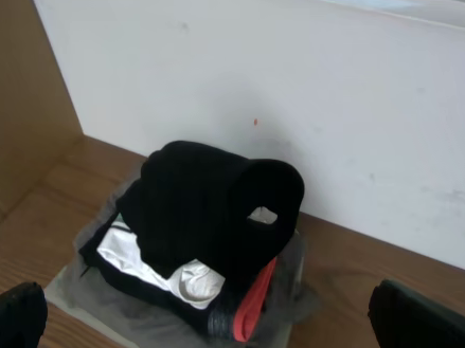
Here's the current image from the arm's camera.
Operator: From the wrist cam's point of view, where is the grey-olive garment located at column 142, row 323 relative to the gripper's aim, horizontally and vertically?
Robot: 8.6 cm to the left and 28.4 cm down
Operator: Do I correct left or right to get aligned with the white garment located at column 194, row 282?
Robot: Left
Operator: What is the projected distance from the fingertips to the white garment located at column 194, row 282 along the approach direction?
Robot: About 25.7 cm
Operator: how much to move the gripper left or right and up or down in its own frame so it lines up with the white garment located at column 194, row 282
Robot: 2.1 cm to the left and 23.6 cm down
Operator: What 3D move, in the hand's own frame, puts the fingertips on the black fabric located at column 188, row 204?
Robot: 2.9 cm to the left, 15.5 cm down and 31.2 cm forward
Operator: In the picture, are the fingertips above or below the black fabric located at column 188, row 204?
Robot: Below
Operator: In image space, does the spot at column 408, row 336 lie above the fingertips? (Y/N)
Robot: N
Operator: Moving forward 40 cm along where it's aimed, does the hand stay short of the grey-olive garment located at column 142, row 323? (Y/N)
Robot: N
